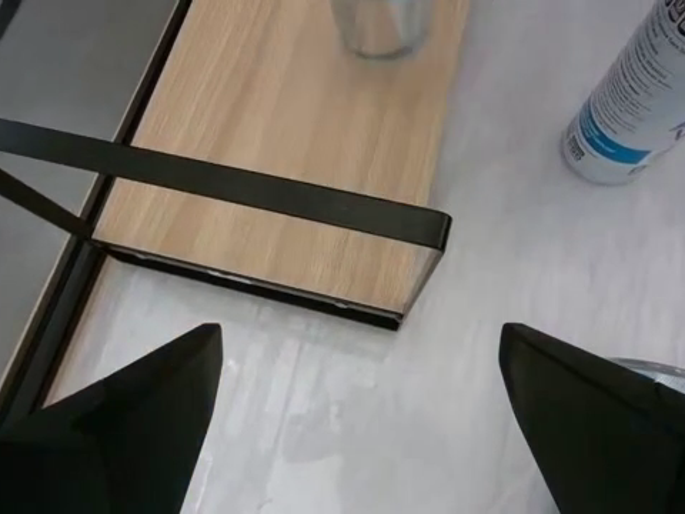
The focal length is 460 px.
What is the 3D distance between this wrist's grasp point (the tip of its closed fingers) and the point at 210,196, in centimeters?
6.1

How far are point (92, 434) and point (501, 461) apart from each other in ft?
0.876

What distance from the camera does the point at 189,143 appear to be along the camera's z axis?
0.289 m

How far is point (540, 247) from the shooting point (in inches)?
12.28

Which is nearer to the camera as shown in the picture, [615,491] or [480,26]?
[615,491]

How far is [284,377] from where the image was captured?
0.291 m

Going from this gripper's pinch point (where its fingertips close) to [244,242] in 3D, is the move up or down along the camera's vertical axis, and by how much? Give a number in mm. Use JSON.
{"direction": "up", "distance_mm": 29}

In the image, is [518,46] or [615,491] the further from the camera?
[518,46]

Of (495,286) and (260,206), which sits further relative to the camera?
(495,286)

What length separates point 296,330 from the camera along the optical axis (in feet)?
0.983

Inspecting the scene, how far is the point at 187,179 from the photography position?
0.134 m

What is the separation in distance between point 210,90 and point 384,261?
163 mm

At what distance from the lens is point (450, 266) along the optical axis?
31.0 centimetres

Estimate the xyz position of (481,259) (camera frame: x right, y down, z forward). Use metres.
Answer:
(0.091, 0.001, 0.311)

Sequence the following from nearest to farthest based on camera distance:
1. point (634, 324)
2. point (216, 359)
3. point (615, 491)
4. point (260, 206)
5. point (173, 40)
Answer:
point (615, 491)
point (216, 359)
point (260, 206)
point (634, 324)
point (173, 40)

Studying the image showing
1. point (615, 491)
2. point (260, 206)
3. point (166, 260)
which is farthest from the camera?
point (166, 260)

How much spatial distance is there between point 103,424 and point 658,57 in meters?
0.272

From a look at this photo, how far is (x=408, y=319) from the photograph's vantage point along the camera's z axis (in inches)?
11.81

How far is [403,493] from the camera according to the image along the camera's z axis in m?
0.269

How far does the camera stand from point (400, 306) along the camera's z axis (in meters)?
0.254

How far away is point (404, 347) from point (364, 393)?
3.8 centimetres

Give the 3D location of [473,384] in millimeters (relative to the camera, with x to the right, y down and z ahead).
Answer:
(79, 78, 286)

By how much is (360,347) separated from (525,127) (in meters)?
0.198

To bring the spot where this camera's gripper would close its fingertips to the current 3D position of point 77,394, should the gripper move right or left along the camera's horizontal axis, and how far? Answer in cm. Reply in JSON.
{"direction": "left", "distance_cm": 4.4}

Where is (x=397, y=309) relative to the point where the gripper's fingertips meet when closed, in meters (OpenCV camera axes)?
(0.026, 0.008, 0.144)

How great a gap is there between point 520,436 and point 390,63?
0.801 feet

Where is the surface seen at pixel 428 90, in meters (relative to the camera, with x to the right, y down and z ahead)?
(0.054, -0.105, 0.296)
